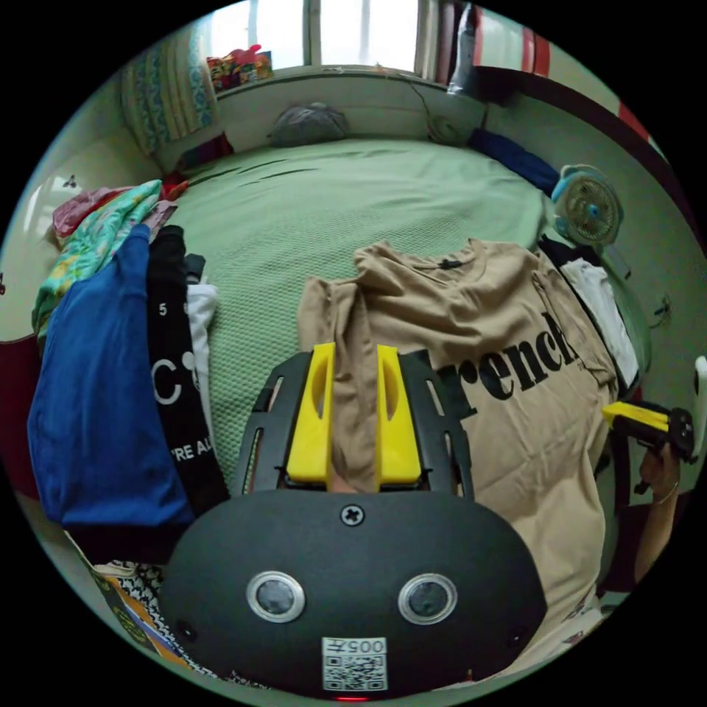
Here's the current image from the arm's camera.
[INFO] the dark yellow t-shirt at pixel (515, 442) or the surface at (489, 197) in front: the dark yellow t-shirt at pixel (515, 442)
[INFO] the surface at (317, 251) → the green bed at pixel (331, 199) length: 188 mm
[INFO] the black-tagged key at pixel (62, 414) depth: not in frame
